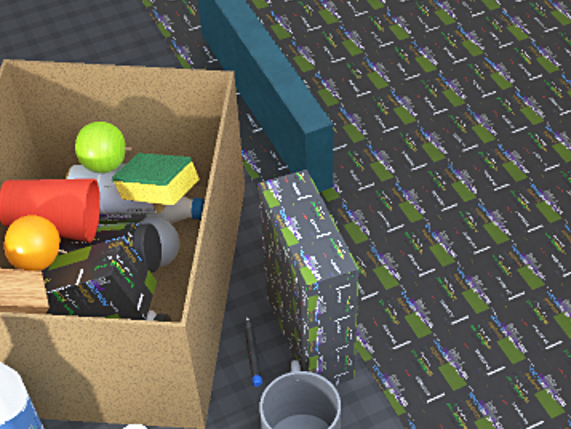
### Which is the far one, the spot at <263, 173> or the cup near <53, 204>?
a) the spot at <263, 173> b) the cup near <53, 204>
a

### Which is the far one, the spot at <109, 205> or the spot at <40, 367>?
a) the spot at <40, 367> b) the spot at <109, 205>
b

### Estimate depth: the spot at <18, 378>.
a) 1.13 meters b) 2.45 meters
a

### What's the camera depth reading for the block near <10, 290>?
a) 0.65 meters b) 1.16 meters c) 2.05 meters
b

### distance from camera to the box near <309, 277>?
a) 0.72 meters b) 1.10 meters
b

### Is the spot at <109, 415> in excess of 0.51 meters from the lens?
a) Yes b) No
a

### closer to camera: the spot at <568, 231> or the spot at <243, 228>?
a) the spot at <568, 231> b) the spot at <243, 228>
b

